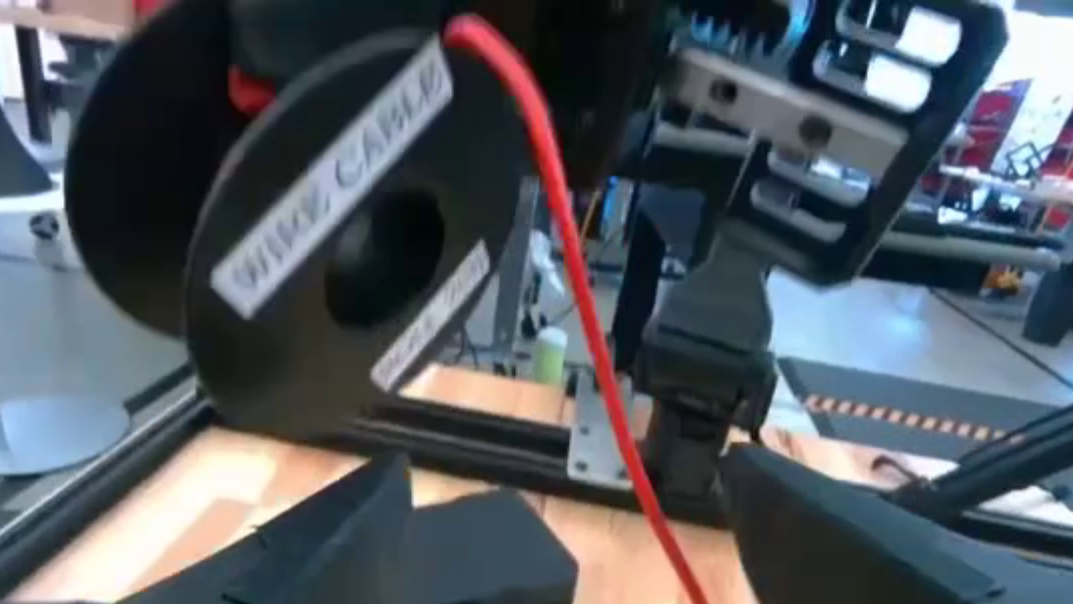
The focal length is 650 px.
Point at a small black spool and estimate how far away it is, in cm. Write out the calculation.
Location: (284, 361)
Endpoints: (205, 389), (483, 67)
Size in pixels = sqrt((483 - 205)^2 + (389 - 67)^2) = 425 px
Physical size ≈ 6.6 cm
Depth = focal length * physical size / size in pixels = 650 * 6.6 / 425 = 10.1 cm
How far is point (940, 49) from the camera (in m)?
0.115
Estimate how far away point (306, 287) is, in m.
0.092
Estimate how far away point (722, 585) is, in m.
0.413
